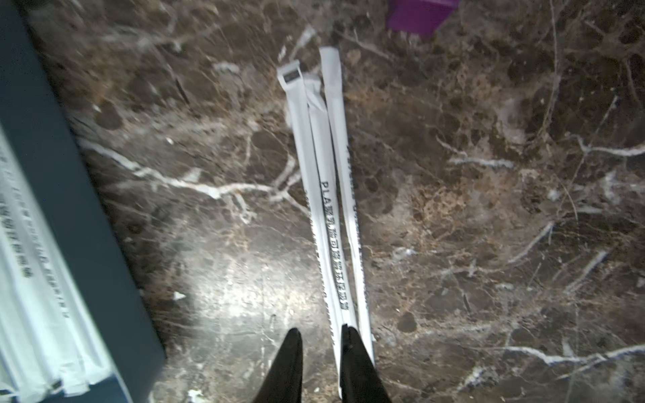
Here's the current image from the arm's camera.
<question>What distance separates the spot at <420, 293> from the camera?</question>
<answer>175 millimeters</answer>
<question>How far does the camera sit from the spot at <155, 341>?</question>
<answer>165 millimeters</answer>
<question>Report the depth value at the spot at <400, 167>.</question>
<answer>158 millimeters</answer>
<question>Looking at this photo, what's the depth of the spot at <304, 197>?</question>
<answer>159 millimeters</answer>
<question>Depth of the spot at <100, 195> from the viewer?</question>
<answer>150 millimeters</answer>
<question>If I'm looking through this camera, how far away is the spot at <497, 236>?</question>
<answer>170 millimeters</answer>
